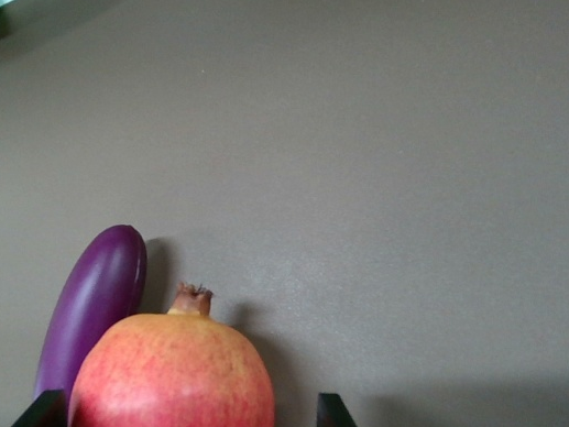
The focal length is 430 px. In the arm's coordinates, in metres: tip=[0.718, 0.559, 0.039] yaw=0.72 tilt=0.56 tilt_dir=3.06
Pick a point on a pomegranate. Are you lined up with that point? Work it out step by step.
Pomegranate: pixel (171, 411)
Where the gripper would land: (195, 402)
Error right in the picture ≈ 0.006 m, ignoring height (the point only appears left of the landing spot because of the viewpoint)
Error up in the picture ≈ 0.000 m
Picture right, in the arm's axes = (cos(yaw), sin(yaw)) = (cos(0.72), sin(0.72)) = (0.752, 0.659)
Picture up, in the arm's axes = (-sin(yaw), cos(yaw)) = (-0.659, 0.752)
Move = error right * picture right + error up * picture up = 0.006 * (0.752, 0.659) + 0.000 * (-0.659, 0.752) = (0.005, 0.004) m
New position = tip + move = (0.718, 0.559) + (0.005, 0.004) = (0.723, 0.563) m
Length of the move = sqrt(0.005^2 + 0.004^2) = 0.006 m
Lined up (within 0.02 m)? 0.006 < 0.02, so yes
